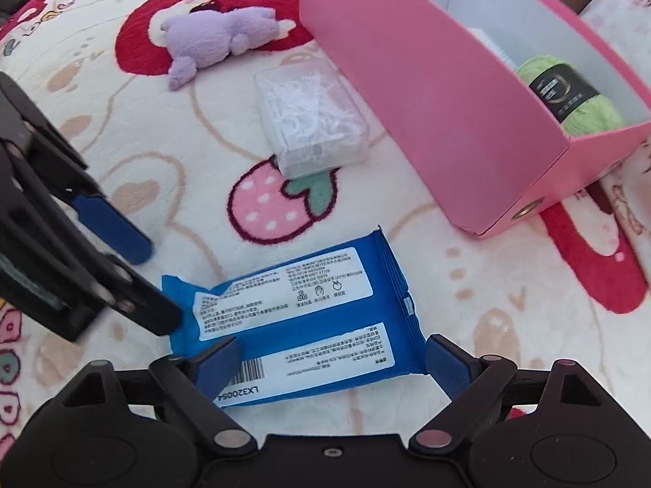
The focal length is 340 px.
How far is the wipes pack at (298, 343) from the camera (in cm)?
16.7
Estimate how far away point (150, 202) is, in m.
0.193
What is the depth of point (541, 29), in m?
0.226
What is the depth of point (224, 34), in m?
0.230
